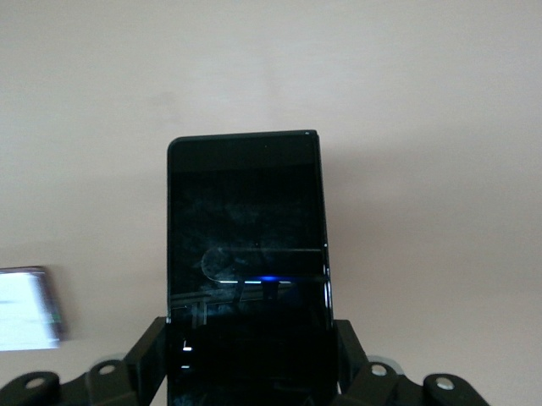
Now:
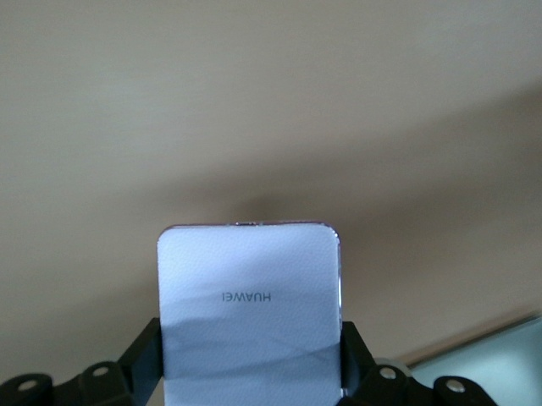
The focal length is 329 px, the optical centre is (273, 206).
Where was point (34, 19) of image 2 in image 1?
out of view
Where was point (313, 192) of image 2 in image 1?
out of view
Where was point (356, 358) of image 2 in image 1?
on the gripper
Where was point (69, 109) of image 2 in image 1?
[452, 77]
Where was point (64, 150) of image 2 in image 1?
[434, 116]
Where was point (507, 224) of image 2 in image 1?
out of view
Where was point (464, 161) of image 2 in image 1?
out of view
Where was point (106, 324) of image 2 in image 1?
[413, 284]
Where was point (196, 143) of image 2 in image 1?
out of view
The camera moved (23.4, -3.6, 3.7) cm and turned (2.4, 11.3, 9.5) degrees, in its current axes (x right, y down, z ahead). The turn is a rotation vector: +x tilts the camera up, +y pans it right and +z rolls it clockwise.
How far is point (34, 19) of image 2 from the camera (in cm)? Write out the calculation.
Same point in image 1: out of view, so can't triangulate
Depth ≈ 24.1 cm
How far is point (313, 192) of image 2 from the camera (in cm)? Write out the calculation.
Same point in image 1: out of view, so can't triangulate
Depth ≈ 30.9 cm
